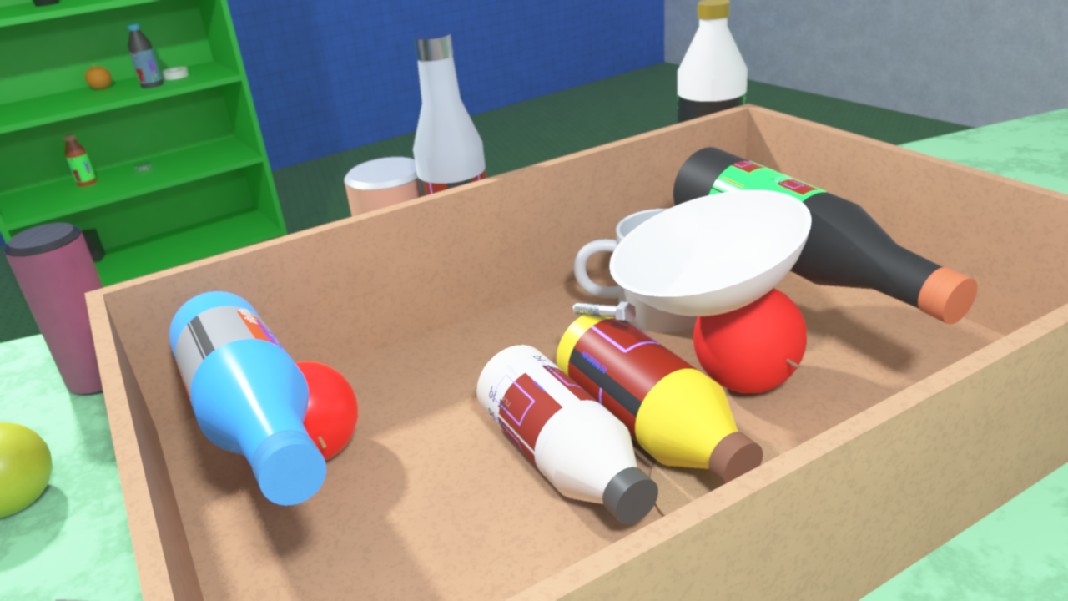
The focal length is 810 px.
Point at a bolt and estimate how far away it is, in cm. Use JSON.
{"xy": [608, 311], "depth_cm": 54.7}
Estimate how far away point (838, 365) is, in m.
0.603
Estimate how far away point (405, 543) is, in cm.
48.4
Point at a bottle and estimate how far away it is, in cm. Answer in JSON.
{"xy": [566, 432], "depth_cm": 47.9}
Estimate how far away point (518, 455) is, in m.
0.545
